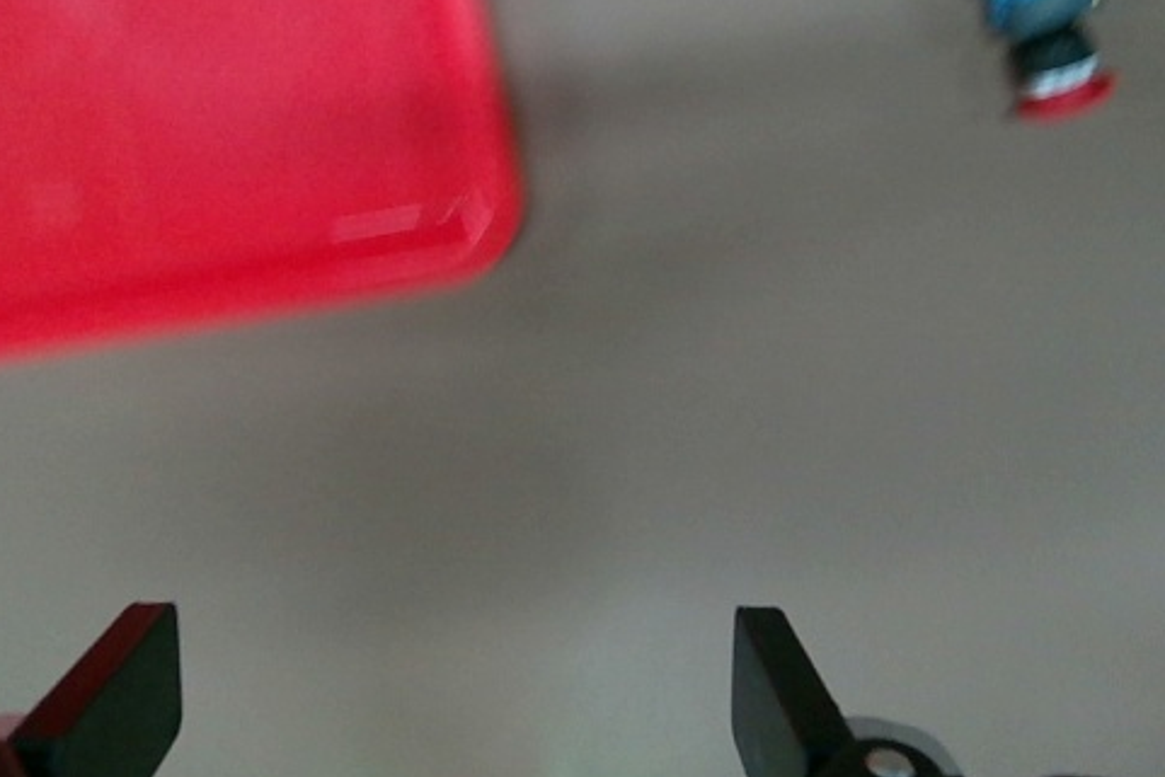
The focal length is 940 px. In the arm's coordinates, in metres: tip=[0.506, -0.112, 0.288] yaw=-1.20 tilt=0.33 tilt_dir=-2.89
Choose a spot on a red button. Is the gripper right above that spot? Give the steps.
Red button: at (1045, 20)
Where the gripper would land: (519, 148)
Gap right in the picture ≈ 0.218 m
Gap up in the picture ≈ 0.059 m
Picture right, in the arm's axes = (cos(yaw), sin(yaw)) = (cos(-1.20), sin(-1.20)) = (0.362, -0.932)
Picture up, in the arm's axes = (-sin(yaw), cos(yaw)) = (0.932, 0.362)
Move = gap right * picture right + gap up * picture up = 0.218 * (0.362, -0.932) + 0.059 * (0.932, 0.362) = (0.134, -0.182) m
Goal = tip + move = (0.506, -0.112) + (0.134, -0.182) = (0.640, -0.294) m
Length of the move = sqrt(0.134^2 + (-0.182)^2) = 0.226 m
Lined up (within 0.02 m)? 0.226 >= 0.02, so no
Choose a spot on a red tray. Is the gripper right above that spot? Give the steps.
Red tray: at (100, 20)
Where the gripper would land: (519, 148)
Gap right in the picture ≈ -0.184 m
Gap up in the picture ≈ 0.061 m
Picture right, in the arm's axes = (cos(yaw), sin(yaw)) = (cos(-1.20), sin(-1.20)) = (0.362, -0.932)
Picture up, in the arm's axes = (-sin(yaw), cos(yaw)) = (0.932, 0.362)
Move = gap right * picture right + gap up * picture up = -0.184 * (0.362, -0.932) + 0.061 * (0.932, 0.362) = (-0.010, 0.194) m
Goal = tip + move = (0.506, -0.112) + (-0.010, 0.194) = (0.496, 0.082) m
Length of the move = sqrt((-0.010)^2 + 0.194^2) = 0.194 m
Lined up (within 0.02 m)? 0.194 >= 0.02, so no
